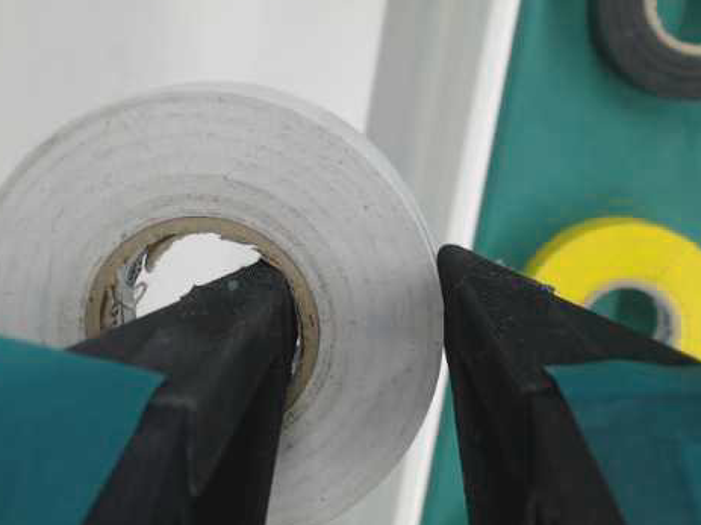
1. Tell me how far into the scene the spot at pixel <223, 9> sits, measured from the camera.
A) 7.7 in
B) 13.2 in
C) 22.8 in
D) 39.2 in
B
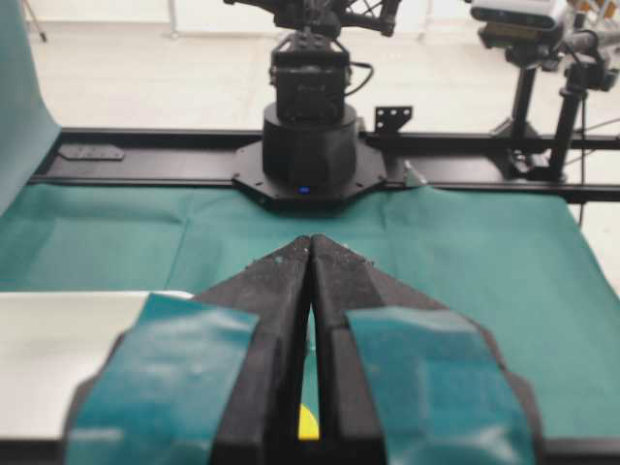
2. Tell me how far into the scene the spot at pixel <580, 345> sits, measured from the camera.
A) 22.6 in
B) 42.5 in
A
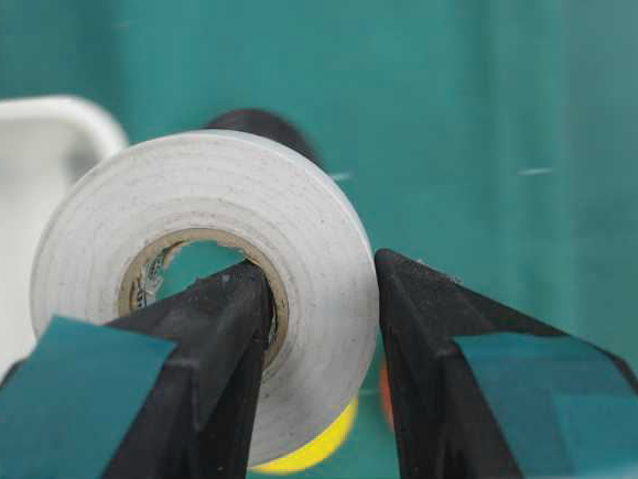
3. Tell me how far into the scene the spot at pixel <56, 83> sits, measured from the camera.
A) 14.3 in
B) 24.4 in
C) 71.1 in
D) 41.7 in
A
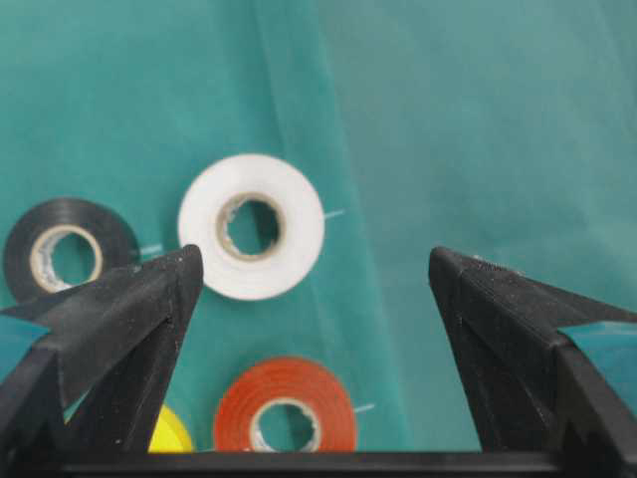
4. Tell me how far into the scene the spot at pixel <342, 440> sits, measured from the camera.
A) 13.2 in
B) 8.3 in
A
